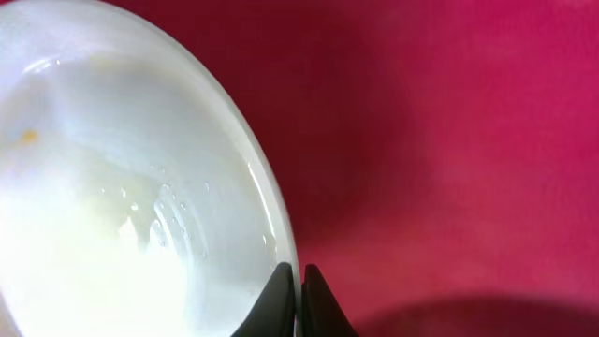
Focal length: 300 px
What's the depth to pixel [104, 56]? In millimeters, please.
117
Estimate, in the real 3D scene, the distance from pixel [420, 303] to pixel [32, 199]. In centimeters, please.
16
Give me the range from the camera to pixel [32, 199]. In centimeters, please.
13
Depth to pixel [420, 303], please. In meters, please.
0.11
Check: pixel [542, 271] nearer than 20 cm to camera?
yes
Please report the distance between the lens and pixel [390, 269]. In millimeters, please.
110
